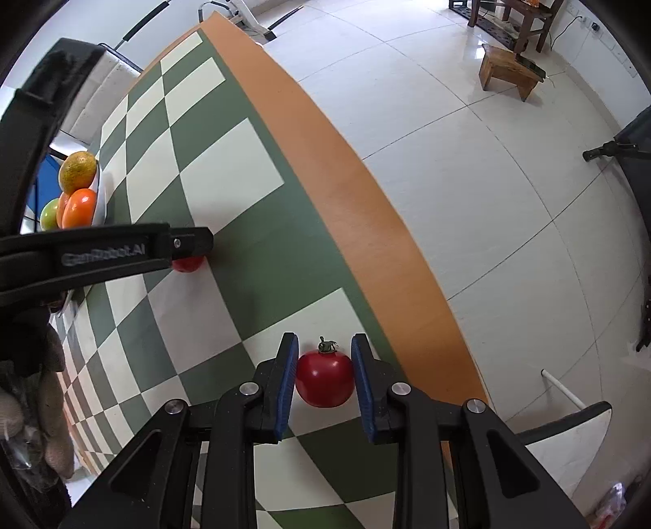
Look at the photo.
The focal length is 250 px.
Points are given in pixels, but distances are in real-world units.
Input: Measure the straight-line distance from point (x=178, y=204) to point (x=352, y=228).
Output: ~14.9 centimetres
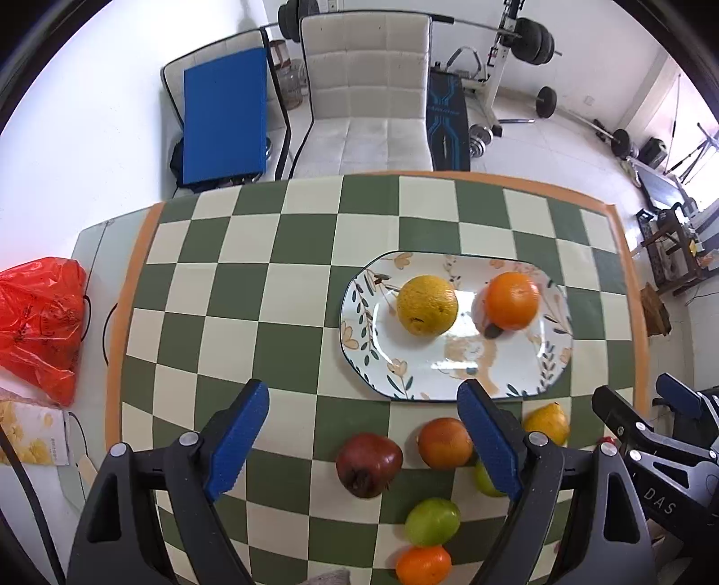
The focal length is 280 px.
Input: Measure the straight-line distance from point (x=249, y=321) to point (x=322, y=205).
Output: ~18.1 centimetres
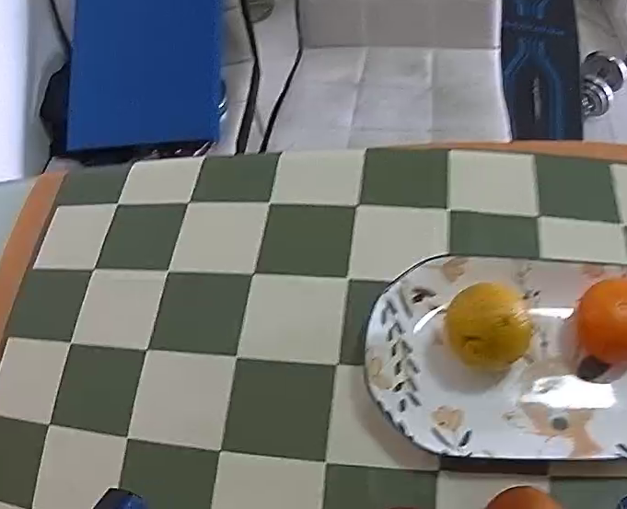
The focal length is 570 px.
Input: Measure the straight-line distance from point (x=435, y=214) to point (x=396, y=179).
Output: ~5.3 centimetres
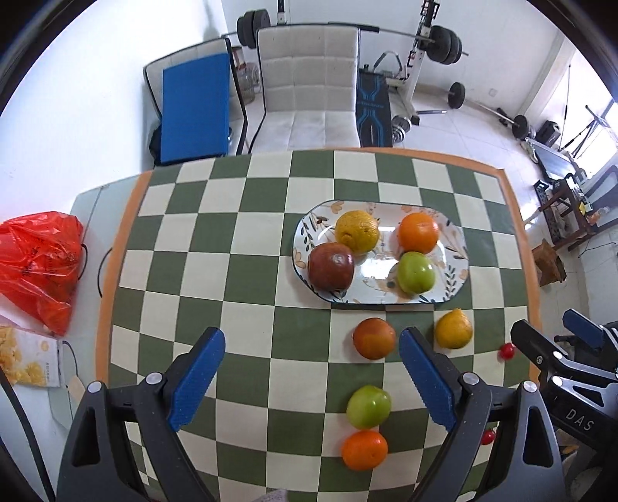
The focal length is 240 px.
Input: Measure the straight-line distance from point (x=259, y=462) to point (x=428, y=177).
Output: ~58.0 centimetres
